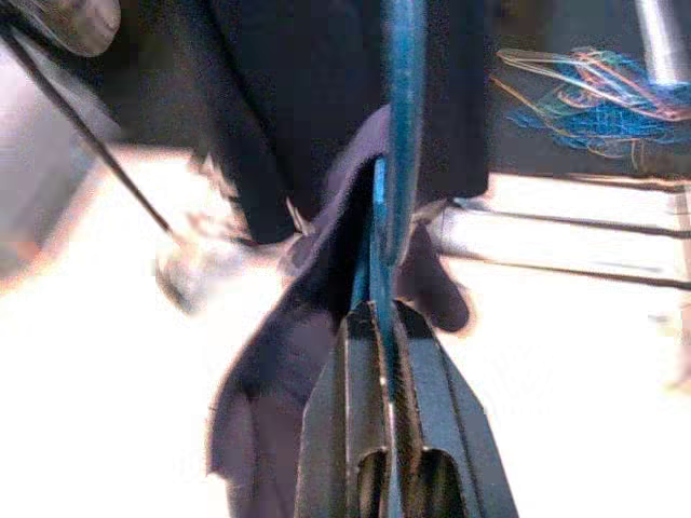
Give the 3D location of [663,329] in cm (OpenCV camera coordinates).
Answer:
(61.1, 14.3, 84.4)

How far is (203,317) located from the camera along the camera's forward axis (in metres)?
1.012

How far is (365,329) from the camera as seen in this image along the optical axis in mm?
89

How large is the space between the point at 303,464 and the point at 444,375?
29 millimetres

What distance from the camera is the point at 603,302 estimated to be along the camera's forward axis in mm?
887

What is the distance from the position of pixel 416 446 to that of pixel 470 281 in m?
0.921

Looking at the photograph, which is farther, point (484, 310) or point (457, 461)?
point (484, 310)

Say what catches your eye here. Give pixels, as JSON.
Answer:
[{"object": "blue hanger", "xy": [397, 161]}]

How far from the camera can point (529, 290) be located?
36.31 inches

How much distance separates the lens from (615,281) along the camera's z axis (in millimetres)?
903

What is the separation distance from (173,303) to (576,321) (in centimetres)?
88.8

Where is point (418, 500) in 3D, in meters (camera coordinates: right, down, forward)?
(0.011, 0.038, 0.068)

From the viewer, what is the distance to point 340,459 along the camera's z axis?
6.8 cm

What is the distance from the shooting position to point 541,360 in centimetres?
84.8

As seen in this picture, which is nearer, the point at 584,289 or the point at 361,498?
the point at 361,498

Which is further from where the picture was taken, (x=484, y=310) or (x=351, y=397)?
(x=484, y=310)

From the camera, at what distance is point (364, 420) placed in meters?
0.072

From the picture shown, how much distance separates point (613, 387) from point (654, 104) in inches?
29.36
